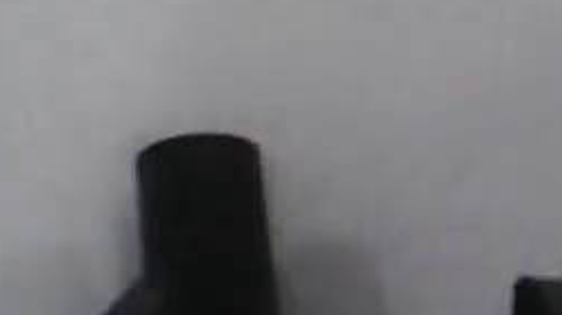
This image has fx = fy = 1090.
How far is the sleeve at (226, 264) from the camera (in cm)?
13.8
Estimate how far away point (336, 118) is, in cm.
16.1
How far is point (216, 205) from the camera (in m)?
0.14
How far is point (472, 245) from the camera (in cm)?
15.5
